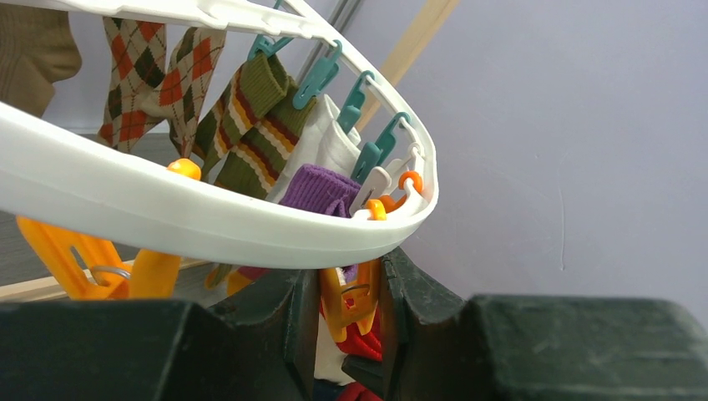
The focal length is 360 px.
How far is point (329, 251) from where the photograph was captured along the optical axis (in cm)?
9.2

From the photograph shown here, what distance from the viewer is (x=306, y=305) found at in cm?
10.0

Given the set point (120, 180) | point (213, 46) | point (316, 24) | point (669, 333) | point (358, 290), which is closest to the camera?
point (669, 333)

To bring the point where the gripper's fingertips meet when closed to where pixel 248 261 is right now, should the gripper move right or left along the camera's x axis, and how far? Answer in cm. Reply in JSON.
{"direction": "left", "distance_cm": 2.0}

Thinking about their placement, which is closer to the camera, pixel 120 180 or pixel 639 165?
pixel 120 180

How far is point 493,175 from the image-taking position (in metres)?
0.57

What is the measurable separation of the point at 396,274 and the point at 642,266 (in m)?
0.52

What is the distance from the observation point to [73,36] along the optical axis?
44.1 centimetres

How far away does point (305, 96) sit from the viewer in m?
0.36

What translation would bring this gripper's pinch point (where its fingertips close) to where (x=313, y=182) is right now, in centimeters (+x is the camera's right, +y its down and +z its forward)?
(-2.6, -3.2, 10.8)

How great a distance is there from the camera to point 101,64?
0.49 metres

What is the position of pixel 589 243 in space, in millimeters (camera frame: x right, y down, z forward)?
(329, 56, 499)

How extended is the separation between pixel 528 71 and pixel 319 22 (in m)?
0.36

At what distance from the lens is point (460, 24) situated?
1.888ft

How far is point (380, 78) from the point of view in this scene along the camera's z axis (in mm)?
311

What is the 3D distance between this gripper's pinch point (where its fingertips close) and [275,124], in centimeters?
27.7

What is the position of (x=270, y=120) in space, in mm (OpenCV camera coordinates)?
(-91, -90, 394)

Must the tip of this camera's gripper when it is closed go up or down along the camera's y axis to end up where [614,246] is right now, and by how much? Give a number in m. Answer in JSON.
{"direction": "down", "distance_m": 0.041}

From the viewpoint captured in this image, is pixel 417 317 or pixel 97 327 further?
pixel 417 317

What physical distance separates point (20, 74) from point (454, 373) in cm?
54.6

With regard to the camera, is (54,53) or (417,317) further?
(54,53)

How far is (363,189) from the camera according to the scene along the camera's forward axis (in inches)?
9.75

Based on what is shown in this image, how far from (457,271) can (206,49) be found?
51.1cm

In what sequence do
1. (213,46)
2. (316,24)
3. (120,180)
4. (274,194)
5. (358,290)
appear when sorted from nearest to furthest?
(120,180) < (358,290) < (316,24) < (213,46) < (274,194)

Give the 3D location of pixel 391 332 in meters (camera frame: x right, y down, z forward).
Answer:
(0.009, 0.031, 0.088)

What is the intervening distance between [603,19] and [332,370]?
533 mm
